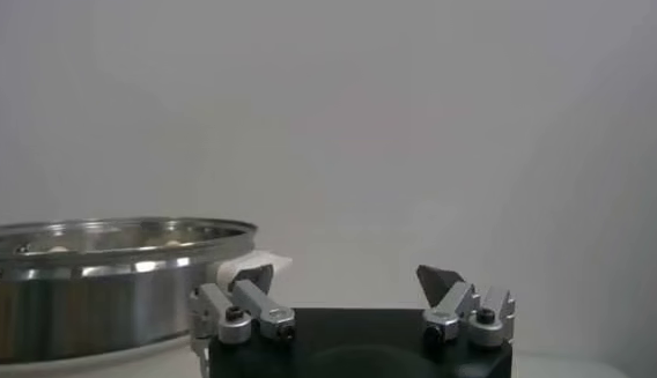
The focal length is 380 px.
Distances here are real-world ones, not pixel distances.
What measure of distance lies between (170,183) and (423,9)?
545 mm

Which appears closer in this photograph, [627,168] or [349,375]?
[349,375]

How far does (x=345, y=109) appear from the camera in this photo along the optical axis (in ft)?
2.08

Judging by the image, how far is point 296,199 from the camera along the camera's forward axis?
65.8 cm

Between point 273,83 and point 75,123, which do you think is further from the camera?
point 75,123

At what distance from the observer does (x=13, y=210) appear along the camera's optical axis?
0.83 meters

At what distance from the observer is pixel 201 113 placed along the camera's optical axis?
2.308 ft

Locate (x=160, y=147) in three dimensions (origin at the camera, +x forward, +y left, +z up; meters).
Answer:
(0.727, 0.325, 0.080)

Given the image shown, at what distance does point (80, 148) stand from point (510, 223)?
83.4cm

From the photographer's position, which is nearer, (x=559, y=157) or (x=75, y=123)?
(x=559, y=157)

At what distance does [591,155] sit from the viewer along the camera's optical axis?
1.891ft

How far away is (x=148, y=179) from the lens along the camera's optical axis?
0.73 meters

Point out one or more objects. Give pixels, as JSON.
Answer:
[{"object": "steamer", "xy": [71, 287]}]

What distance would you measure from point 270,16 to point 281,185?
299mm

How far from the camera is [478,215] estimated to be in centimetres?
60.4

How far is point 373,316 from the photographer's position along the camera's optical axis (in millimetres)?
163

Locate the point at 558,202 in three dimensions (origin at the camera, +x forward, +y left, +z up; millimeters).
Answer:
(587, -359, -22)

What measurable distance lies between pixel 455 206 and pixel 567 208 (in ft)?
0.56
